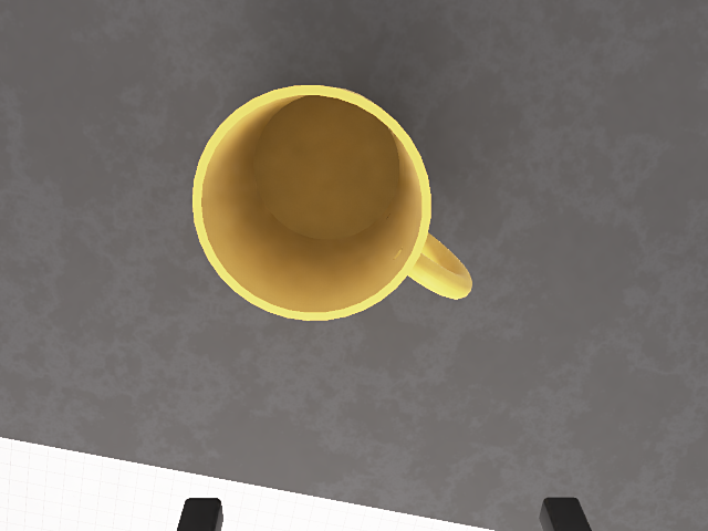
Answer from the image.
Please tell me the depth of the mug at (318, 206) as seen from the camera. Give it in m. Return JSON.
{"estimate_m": 0.301}
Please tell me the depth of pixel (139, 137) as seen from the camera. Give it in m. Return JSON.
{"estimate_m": 0.295}
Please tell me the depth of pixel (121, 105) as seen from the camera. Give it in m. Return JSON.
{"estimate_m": 0.291}
